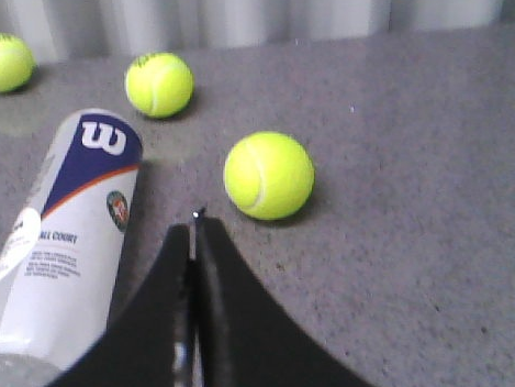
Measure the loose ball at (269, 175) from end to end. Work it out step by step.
True span ≈ 6.7 cm
Edges: (223, 175), (314, 175)
Apparent span = 314 - 223 = 91 px
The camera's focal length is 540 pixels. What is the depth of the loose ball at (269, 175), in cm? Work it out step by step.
Distance = focal length × true span / apparent span = 540 × 6.7 / 91 = 39.8 cm
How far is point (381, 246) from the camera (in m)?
0.384
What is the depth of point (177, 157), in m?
0.495
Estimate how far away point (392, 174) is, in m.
0.448
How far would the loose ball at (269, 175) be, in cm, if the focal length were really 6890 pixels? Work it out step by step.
Distance = focal length × true span / apparent span = 6890 × 6.7 / 91 = 507.3 cm
